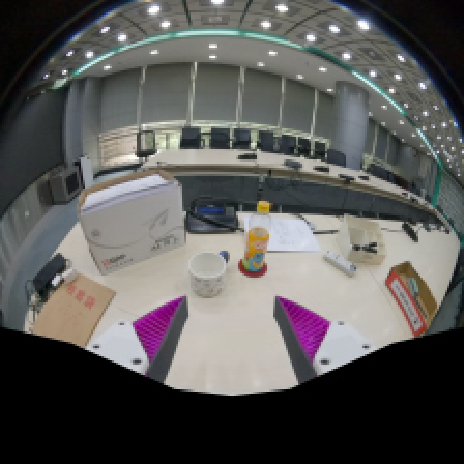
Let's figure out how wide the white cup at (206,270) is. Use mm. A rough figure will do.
About 83 mm.
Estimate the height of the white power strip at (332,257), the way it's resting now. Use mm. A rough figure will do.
About 27 mm.
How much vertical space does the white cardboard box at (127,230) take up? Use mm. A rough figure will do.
About 216 mm.
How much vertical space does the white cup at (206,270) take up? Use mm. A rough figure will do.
About 81 mm.
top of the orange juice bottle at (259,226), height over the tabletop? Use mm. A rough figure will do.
About 203 mm.
